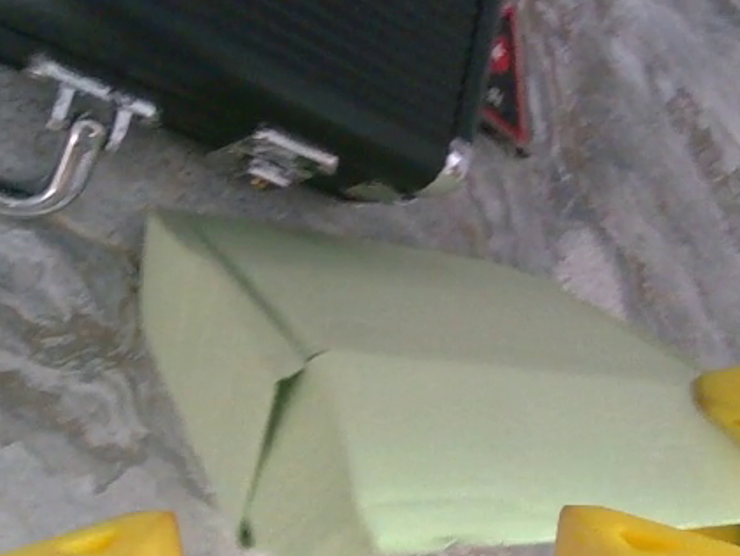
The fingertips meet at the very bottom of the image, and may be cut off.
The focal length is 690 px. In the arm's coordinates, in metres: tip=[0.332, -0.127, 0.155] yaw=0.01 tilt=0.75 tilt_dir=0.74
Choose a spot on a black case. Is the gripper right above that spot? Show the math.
Black case: pixel (318, 2)
Where the gripper would land: (102, 412)
Offset right in the picture ≈ 0.035 m
Offset up in the picture ≈ 0.110 m
Picture right, in the arm's axes = (cos(yaw), sin(yaw)) = (cos(0.01), sin(0.01)) = (1.000, 0.010)
Picture up, in the arm's axes = (-sin(yaw), cos(yaw)) = (-0.010, 1.000)
Move = offset right * picture right + offset up * picture up = 0.035 * (1.000, 0.010) + 0.110 * (-0.010, 1.000) = (0.034, 0.110) m
Target = tip + move = (0.332, -0.127) + (0.034, 0.110) = (0.366, -0.017) m
Length of the move = sqrt(0.034^2 + 0.110^2) = 0.115 m
Lined up (within 0.02 m)? 0.115 >= 0.02, so no
